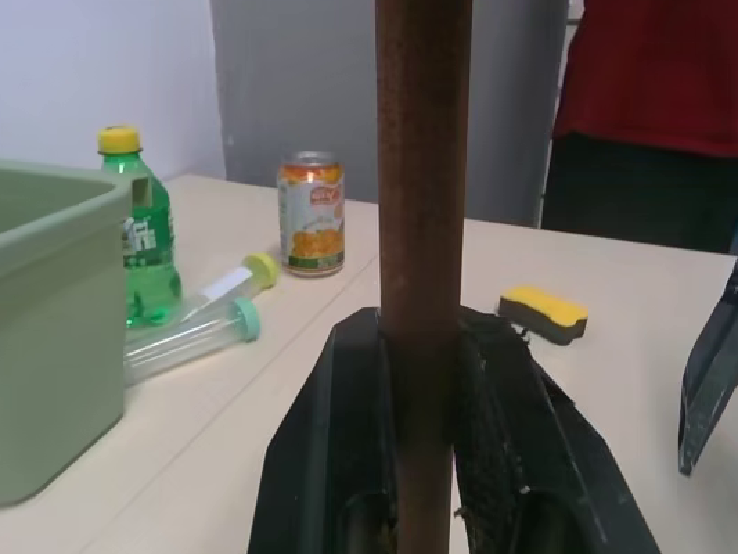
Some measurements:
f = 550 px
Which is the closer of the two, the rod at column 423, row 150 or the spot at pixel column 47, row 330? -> the rod at column 423, row 150
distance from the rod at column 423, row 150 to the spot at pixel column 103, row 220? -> 23.9 centimetres
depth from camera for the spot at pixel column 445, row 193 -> 7.5 centimetres
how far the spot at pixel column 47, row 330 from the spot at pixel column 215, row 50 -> 69.8 centimetres
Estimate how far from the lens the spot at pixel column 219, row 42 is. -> 83.7 centimetres
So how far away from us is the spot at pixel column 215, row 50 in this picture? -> 84.3 centimetres
